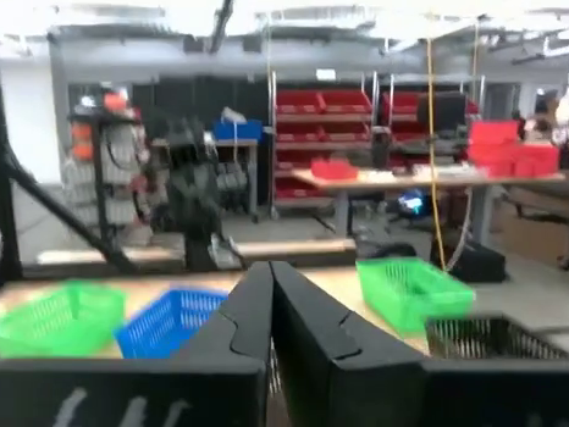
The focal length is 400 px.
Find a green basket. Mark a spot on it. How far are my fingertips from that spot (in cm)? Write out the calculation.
Where the fingertips would meet: at (269, 278), depth ~ 10.9 cm
Green basket: at (443, 298), depth ~ 53.2 cm
Ahead = object depth - fingertip depth = 53.2 - 10.9 = 42.3 cm
Right of the fingertips ~ 27.7 cm
Down from the fingertips ~ 9.9 cm
Distance = sqrt(ahead**2 + right**2 + down**2) = sqrt(42.3**2 + 27.7**2 + 9.9**2) = 51.5 cm
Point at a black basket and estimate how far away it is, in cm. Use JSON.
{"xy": [474, 337], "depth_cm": 48.3}
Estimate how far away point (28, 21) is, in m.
4.361
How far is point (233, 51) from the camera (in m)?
4.773
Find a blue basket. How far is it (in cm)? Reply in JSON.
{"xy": [172, 317], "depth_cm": 56.3}
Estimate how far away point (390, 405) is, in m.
0.043
